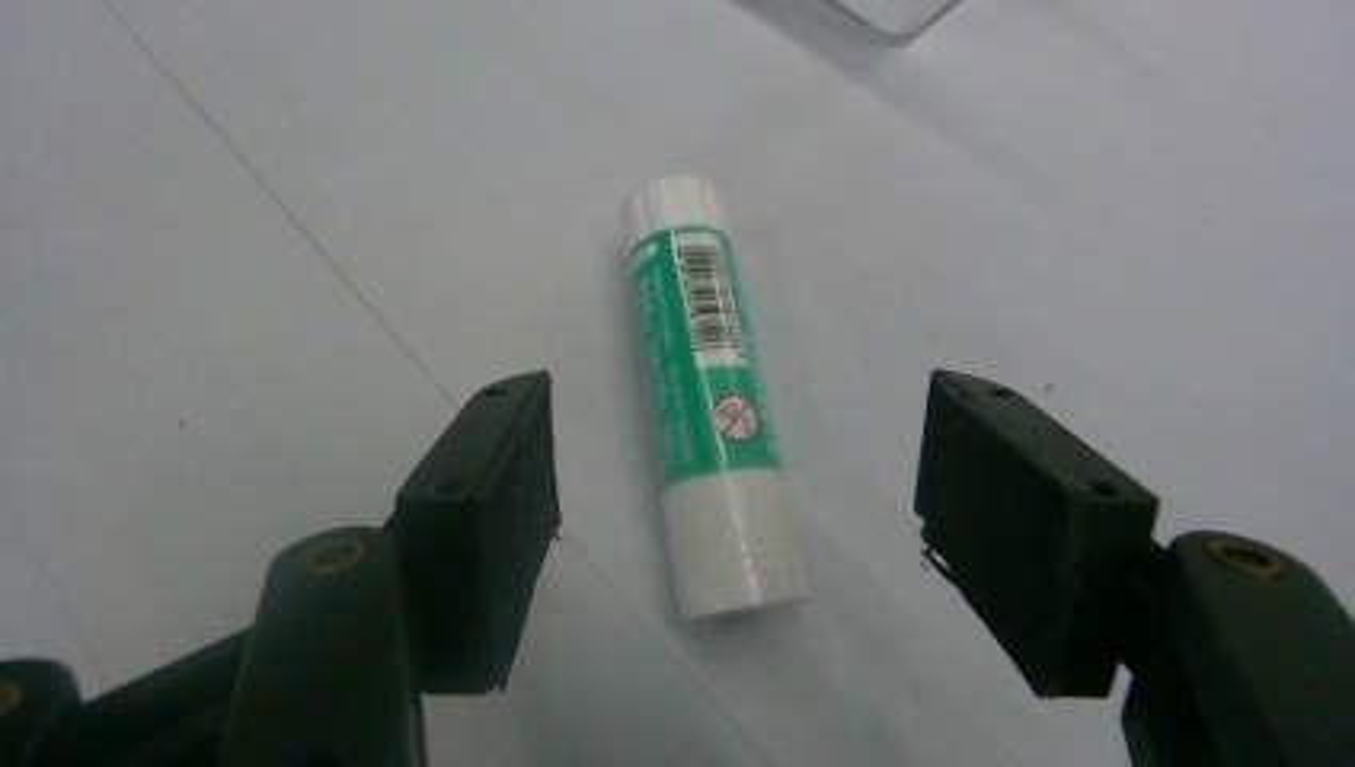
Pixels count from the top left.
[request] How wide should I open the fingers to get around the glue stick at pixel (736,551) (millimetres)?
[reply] 22 millimetres
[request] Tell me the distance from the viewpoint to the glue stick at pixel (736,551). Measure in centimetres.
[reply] 12.7 centimetres
